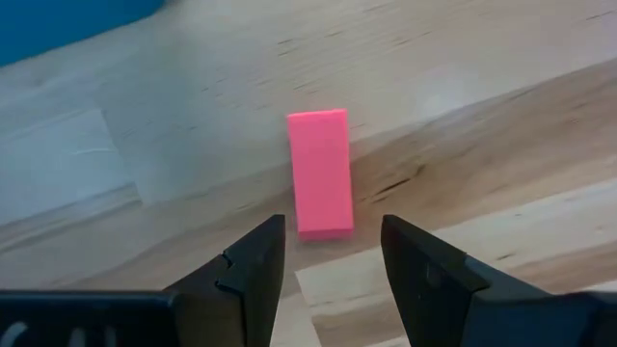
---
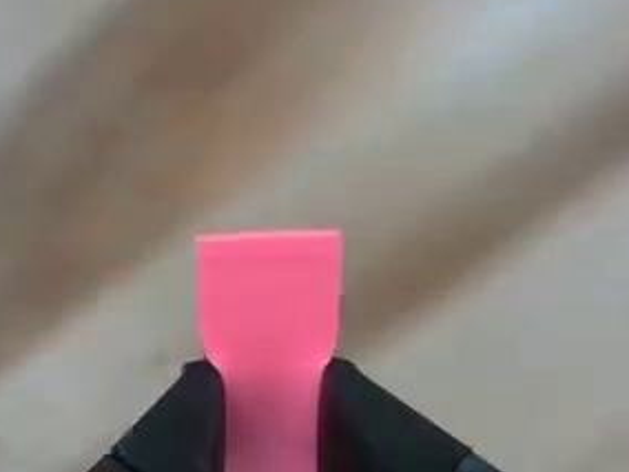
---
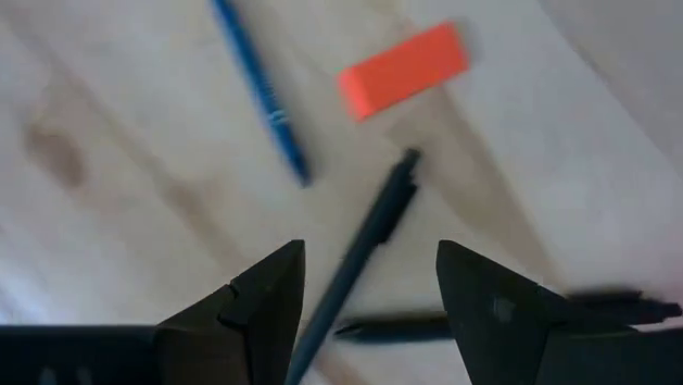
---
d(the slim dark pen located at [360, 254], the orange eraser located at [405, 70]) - 3 inches
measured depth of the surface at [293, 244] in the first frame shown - 5 inches
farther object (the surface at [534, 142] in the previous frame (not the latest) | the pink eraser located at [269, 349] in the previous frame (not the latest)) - the surface at [534, 142] in the previous frame (not the latest)
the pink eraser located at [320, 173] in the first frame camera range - 5 inches
